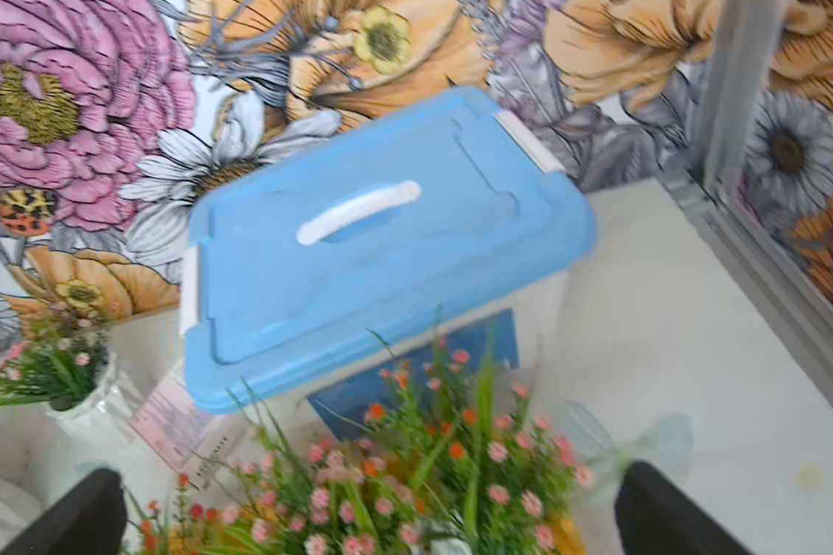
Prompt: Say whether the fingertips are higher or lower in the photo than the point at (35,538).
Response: higher

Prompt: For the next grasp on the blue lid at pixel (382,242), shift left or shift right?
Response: right

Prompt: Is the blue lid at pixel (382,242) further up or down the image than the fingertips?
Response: up

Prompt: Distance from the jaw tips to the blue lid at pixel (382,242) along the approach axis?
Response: ~10.8 inches

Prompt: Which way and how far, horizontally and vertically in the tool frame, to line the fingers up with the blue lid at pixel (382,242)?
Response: 0.5 inches right and 4.4 inches down

